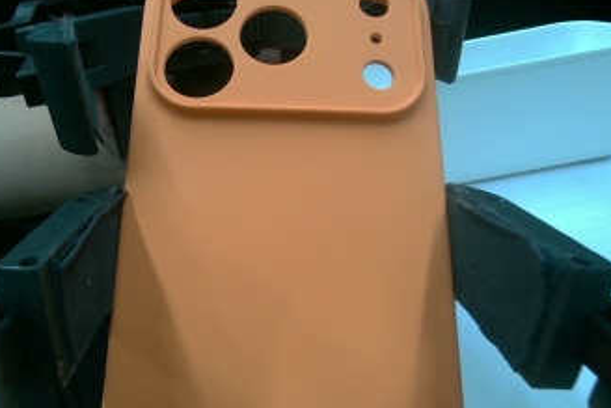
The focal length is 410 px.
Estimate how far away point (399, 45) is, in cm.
8.9
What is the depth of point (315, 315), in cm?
7.7
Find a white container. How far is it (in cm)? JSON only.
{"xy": [539, 105], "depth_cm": 29.7}
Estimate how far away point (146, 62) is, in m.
0.09
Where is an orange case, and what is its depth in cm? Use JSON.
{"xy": [284, 317], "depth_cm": 7.7}
